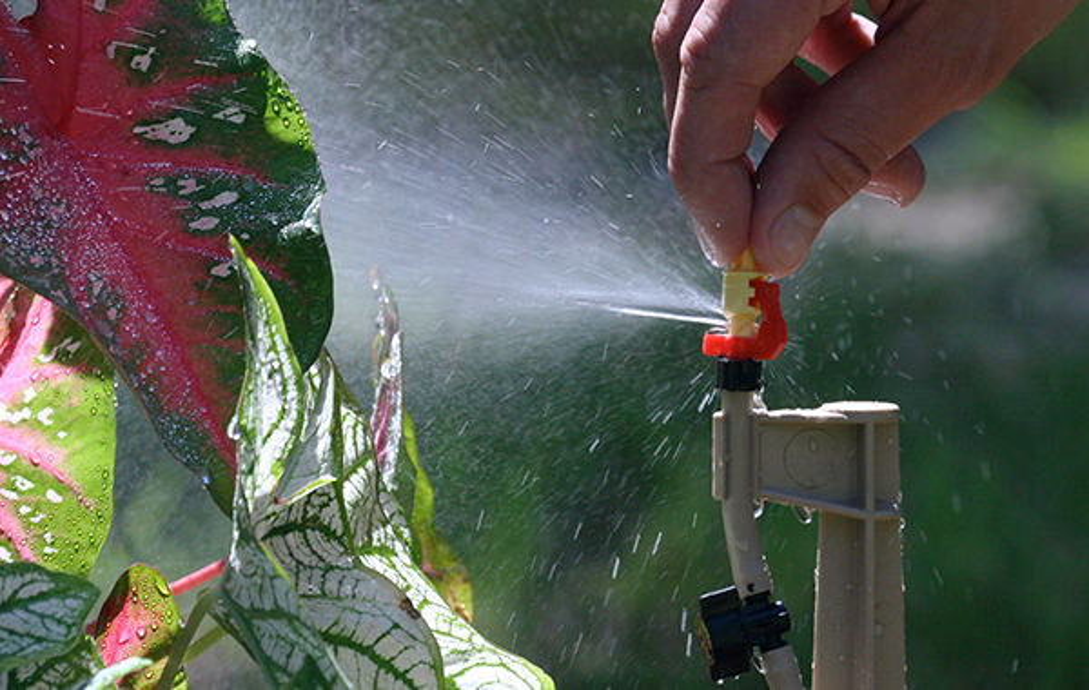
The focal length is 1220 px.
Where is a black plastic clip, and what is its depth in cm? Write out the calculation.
Pixel: (739, 630)
Endpoints: (705, 650), (781, 603)
Size in the image = sqrt((781 - 705)**2 + (650 - 603)**2) = 89 px
Real size ~ 1.8 cm
Distance from the camera = focal length * real size / size in the image = 1220 * 1.8 / 89 = 24.7 cm
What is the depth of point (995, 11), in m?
0.27
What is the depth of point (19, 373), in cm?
18.5
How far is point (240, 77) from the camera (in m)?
0.18
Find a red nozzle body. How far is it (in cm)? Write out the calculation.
Pixel: (765, 329)
Endpoints: (726, 358), (777, 284)
Size in the image = sqrt((777 - 726)**2 + (358 - 284)**2) = 90 px
Real size ~ 1.9 cm
Distance from the camera = focal length * real size / size in the image = 1220 * 1.9 / 90 = 25.8 cm
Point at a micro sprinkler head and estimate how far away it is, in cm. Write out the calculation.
Pixel: (748, 316)
Endpoints: (743, 360), (750, 251)
Size in the image = sqrt((750 - 743)**2 + (360 - 251)**2) = 109 px
Real size ~ 2.3 cm
Distance from the camera = focal length * real size / size in the image = 1220 * 2.3 / 109 = 25.7 cm
